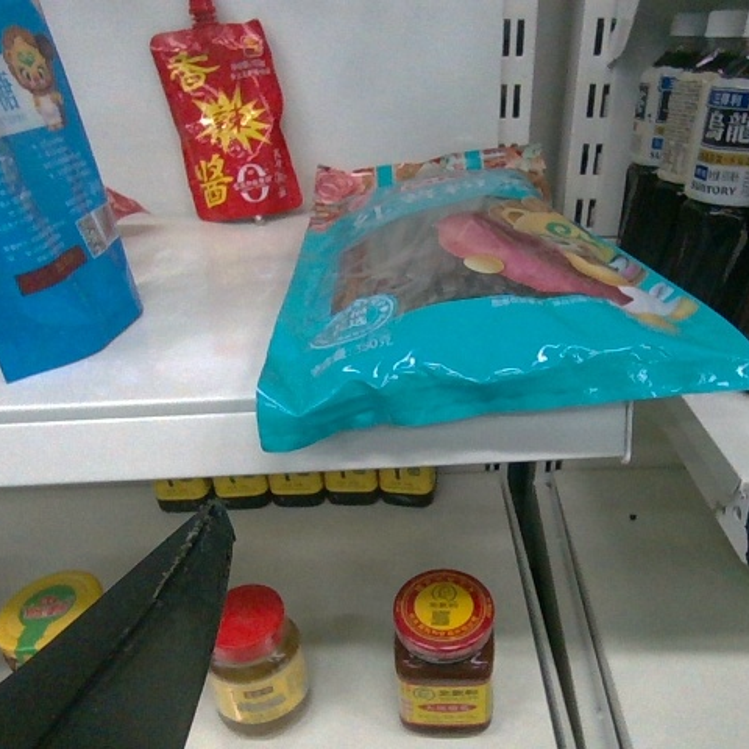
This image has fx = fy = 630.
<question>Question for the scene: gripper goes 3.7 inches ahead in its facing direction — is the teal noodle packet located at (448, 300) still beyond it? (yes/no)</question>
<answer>Yes</answer>
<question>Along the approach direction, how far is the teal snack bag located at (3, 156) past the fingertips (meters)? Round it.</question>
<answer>0.22 meters more.</answer>
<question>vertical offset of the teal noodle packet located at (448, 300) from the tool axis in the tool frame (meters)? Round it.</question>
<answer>Move the gripper 0.04 meters down.</answer>
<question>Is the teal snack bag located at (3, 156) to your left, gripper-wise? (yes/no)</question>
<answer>Yes</answer>
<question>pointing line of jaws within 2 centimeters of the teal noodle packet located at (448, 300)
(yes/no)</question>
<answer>No</answer>
